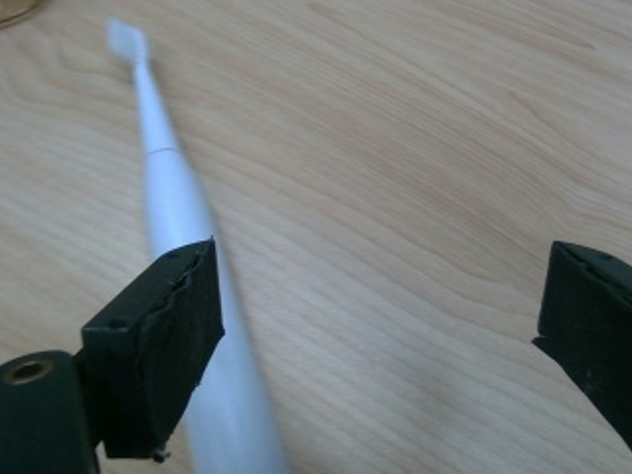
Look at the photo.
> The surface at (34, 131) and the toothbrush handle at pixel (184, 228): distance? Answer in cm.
10.0 cm
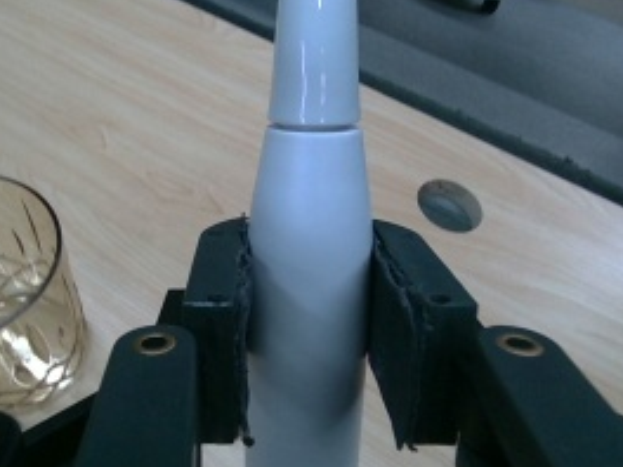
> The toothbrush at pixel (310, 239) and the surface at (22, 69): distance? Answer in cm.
39.0 cm
